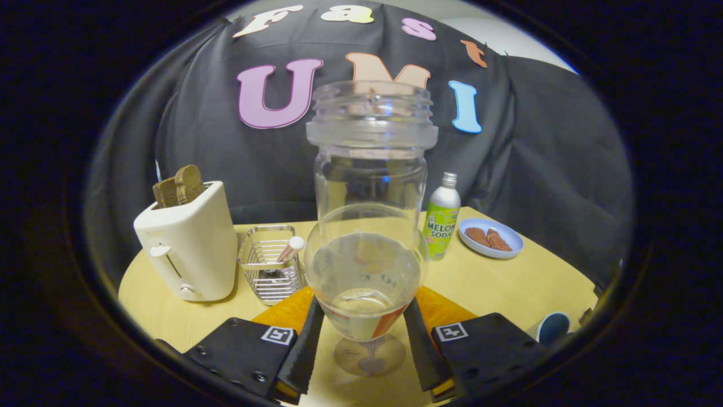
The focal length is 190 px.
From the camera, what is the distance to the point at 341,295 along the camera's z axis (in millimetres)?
78

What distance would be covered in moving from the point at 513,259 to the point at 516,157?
68.3 centimetres

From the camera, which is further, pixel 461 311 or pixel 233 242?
pixel 233 242

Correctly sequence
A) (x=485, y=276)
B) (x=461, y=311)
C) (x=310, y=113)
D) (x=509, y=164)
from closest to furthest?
(x=461, y=311)
(x=485, y=276)
(x=310, y=113)
(x=509, y=164)

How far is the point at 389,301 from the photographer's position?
0.077 m

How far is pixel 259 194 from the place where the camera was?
1.714 feet

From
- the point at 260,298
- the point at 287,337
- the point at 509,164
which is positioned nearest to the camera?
the point at 287,337

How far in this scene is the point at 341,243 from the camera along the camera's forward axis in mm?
75

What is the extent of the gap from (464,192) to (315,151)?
24.51 inches

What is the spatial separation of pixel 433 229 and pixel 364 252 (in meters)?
0.293

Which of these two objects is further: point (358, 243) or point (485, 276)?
point (485, 276)

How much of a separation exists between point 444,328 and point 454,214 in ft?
0.950

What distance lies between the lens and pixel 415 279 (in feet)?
0.266

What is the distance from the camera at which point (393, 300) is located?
7.8cm

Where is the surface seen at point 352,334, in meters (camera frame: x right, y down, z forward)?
(-0.008, 0.117, 0.110)

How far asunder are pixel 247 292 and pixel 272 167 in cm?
41.4

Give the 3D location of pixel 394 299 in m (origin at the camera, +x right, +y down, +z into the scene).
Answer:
(0.016, 0.053, 0.078)

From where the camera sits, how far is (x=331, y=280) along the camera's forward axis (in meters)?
0.079

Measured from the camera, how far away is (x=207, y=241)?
16.9cm

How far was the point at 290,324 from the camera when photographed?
0.245 ft

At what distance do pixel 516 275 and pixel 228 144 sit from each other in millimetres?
855

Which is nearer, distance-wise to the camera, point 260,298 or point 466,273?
point 260,298

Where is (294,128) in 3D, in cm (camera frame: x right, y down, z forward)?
(-20.0, -25.6, 49.0)
